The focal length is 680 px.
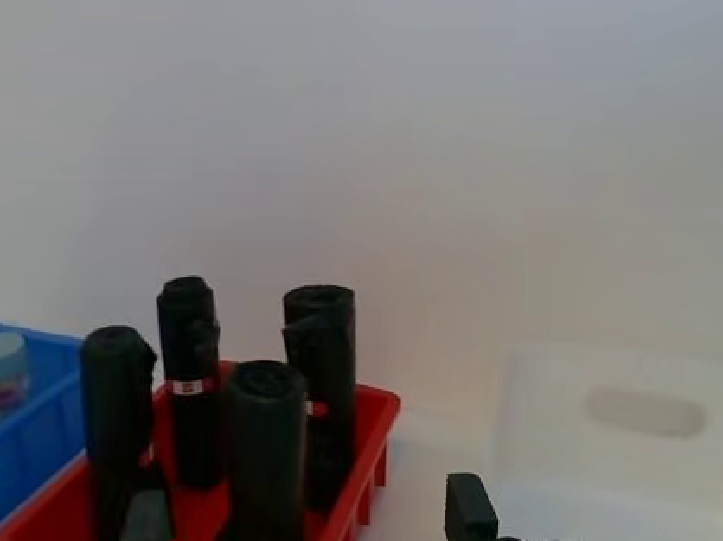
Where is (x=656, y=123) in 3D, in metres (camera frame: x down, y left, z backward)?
(-0.100, -0.200, -0.488)

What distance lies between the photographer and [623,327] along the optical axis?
542 millimetres

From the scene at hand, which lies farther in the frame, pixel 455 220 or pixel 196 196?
pixel 196 196

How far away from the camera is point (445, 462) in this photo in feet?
1.81

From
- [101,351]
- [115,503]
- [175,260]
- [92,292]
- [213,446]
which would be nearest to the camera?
[101,351]

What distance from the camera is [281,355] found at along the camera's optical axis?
25.55 inches

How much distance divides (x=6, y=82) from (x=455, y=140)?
17.29 inches

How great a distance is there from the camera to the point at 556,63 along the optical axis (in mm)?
495

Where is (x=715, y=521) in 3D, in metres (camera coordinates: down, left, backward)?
(0.170, -0.238, -0.480)

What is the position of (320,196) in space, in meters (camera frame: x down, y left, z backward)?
(-0.063, 0.035, -0.581)

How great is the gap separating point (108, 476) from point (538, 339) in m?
0.35

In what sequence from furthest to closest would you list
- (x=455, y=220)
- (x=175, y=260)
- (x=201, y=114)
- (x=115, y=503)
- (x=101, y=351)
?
(x=175, y=260)
(x=201, y=114)
(x=455, y=220)
(x=115, y=503)
(x=101, y=351)

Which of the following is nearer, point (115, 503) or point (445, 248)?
point (115, 503)

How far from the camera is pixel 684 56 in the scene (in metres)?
0.47

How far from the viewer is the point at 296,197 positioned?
0.59 meters

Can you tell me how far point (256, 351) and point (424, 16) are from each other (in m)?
0.34

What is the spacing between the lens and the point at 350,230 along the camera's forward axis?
0.58m

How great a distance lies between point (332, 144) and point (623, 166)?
0.22 meters

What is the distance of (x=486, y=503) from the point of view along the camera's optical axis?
154mm

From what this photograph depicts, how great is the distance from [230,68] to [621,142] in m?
0.31

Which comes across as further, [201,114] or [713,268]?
[201,114]

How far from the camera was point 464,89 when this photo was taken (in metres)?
0.52

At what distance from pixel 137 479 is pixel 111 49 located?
0.39 metres
